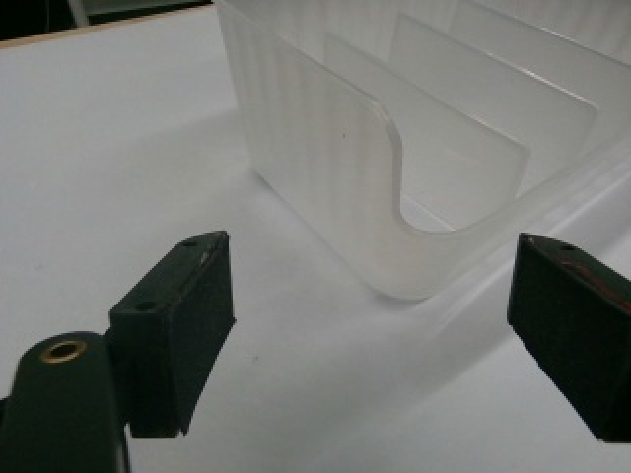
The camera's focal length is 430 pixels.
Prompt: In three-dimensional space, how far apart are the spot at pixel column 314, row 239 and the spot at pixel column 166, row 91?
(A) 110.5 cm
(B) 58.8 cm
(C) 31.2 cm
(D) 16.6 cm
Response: (D) 16.6 cm

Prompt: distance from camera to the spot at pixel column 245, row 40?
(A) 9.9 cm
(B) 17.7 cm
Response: (B) 17.7 cm

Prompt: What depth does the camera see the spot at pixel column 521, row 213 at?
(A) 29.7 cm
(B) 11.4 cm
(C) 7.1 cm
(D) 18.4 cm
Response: (D) 18.4 cm

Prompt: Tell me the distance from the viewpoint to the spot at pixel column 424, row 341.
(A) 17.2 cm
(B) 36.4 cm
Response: (A) 17.2 cm

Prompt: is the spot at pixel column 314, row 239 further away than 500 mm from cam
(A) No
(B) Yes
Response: (A) No

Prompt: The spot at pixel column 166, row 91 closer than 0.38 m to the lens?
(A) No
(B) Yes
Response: (B) Yes

